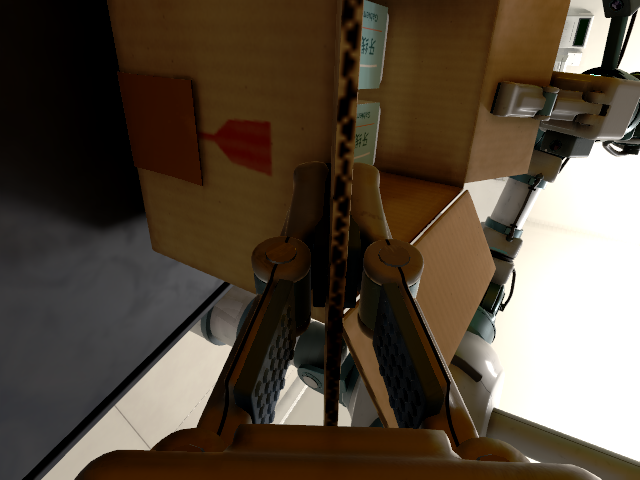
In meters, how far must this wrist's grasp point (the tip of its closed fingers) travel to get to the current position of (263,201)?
0.058

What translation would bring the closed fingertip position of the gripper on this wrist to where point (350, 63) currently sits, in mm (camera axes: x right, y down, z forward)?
(0, -23, -65)

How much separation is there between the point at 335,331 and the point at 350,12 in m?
0.067

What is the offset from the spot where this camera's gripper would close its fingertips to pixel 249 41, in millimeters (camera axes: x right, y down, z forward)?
(-32, -68, 21)

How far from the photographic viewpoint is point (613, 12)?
36.5cm

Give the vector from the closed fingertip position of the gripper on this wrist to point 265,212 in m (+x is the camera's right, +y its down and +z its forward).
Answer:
(-0.030, -0.004, 0.050)

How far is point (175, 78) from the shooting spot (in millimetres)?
186

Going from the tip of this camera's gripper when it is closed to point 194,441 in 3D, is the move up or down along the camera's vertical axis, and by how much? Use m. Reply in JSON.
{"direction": "down", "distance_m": 0.041}

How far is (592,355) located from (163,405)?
104.26 inches

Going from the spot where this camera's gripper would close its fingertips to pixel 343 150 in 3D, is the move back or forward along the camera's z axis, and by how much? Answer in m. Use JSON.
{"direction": "back", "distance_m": 0.058}

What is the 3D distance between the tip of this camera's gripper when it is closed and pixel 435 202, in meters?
0.211

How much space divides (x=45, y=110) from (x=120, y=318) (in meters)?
0.133

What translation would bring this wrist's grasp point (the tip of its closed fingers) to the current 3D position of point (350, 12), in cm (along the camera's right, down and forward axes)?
(0.0, -3.0, -6.8)

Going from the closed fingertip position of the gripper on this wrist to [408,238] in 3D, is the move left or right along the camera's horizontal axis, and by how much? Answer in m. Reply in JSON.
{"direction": "right", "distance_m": 0.053}

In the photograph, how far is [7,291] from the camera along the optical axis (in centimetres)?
20.6

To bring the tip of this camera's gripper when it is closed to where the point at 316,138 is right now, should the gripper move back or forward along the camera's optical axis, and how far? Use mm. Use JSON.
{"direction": "forward", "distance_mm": 21}

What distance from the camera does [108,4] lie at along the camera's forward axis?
7.55 inches

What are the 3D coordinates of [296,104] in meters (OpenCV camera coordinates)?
(-0.009, -0.051, 0.156)

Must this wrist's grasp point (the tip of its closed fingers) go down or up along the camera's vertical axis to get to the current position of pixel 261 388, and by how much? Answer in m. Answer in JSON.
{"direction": "down", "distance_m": 0.036}

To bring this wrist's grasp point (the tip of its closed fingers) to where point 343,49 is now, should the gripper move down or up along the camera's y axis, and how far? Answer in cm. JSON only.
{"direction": "up", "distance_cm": 2.5}
